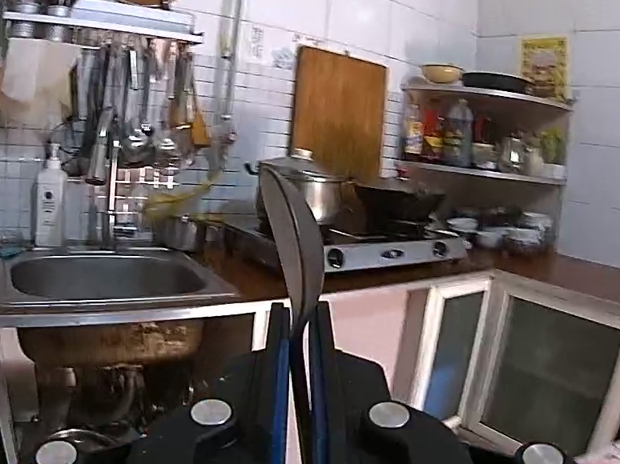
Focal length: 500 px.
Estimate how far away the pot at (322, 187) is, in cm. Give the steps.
Physical size ≈ 22.7 cm
Opposite edges: (274, 158), (341, 207)
Size in the image = √((341 − 274)² + (207 − 158)²) = 83 px
Depth = focal length × physical size ÷ size in the image = 500 × 22.7 ÷ 83 = 136.7 cm
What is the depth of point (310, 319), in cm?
11.0
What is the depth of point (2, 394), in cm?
76.9
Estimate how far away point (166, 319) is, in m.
1.020
